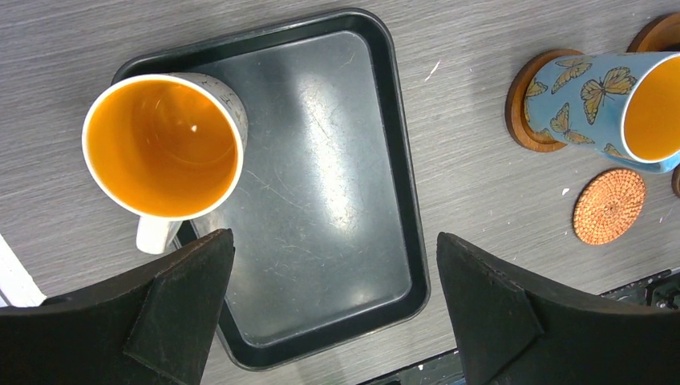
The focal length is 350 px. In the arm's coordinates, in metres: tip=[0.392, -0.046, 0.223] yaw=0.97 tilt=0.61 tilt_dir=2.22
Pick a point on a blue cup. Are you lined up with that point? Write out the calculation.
Blue cup: pixel (581, 88)
Going straight down, the gripper lands at: (291, 152)
Offset right in the picture ≈ 0.242 m
Offset up in the picture ≈ 0.062 m
Picture right, in the arm's axes = (cos(yaw), sin(yaw)) = (cos(0.97), sin(0.97)) = (0.565, 0.825)
Picture up, in the arm's axes = (-sin(yaw), cos(yaw)) = (-0.825, 0.565)
Move = offset right × picture right + offset up × picture up = 0.242 × (0.565, 0.825) + 0.062 × (-0.825, 0.565) = (0.086, 0.235) m
New position = tip + move = (0.392, -0.046) + (0.086, 0.235) = (0.478, 0.189) m
Length of the move = √(0.086² + 0.235²) = 0.250 m
Lined up (within 0.02 m)? 0.250 ≥ 0.02, so no
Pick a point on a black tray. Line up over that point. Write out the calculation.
Black tray: pixel (329, 282)
Going straight down, the gripper lands at: (291, 152)
Offset right in the picture ≈ 0.039 m
Offset up in the picture ≈ -0.155 m
Picture right, in the arm's axes = (cos(yaw), sin(yaw)) = (cos(0.97), sin(0.97)) = (0.565, 0.825)
Picture up, in the arm's axes = (-sin(yaw), cos(yaw)) = (-0.825, 0.565)
Move = offset right × picture right + offset up × picture up = 0.039 × (0.565, 0.825) + (-0.155) × (-0.825, 0.565) = (0.150, -0.055) m
New position = tip + move = (0.392, -0.046) + (0.150, -0.055) = (0.542, -0.101) m
Length of the move = √(0.150² + (-0.055)²) = 0.160 m
Lined up to begin with (within 0.02 m)? 0.160 ≥ 0.02, so no
